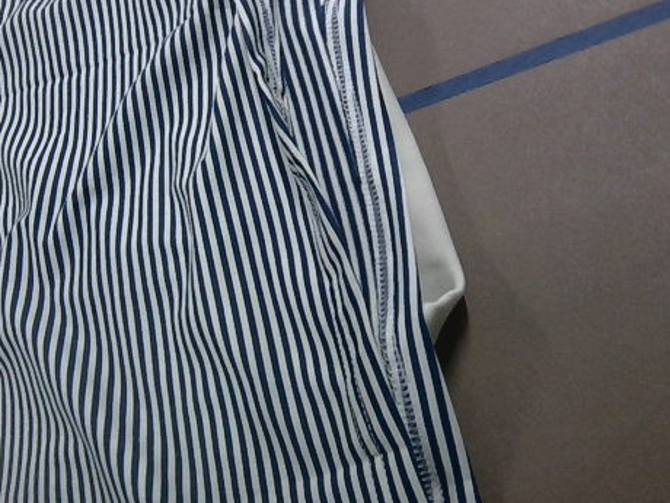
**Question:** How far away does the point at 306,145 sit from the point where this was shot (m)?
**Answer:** approx. 0.317 metres

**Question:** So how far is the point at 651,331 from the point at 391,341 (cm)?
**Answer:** approx. 9.4 centimetres

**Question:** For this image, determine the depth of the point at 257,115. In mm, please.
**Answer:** approx. 332 millimetres

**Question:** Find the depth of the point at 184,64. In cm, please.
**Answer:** approx. 37.2 centimetres

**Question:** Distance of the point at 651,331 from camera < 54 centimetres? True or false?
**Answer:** true

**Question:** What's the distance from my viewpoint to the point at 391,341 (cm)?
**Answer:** approx. 25.9 centimetres

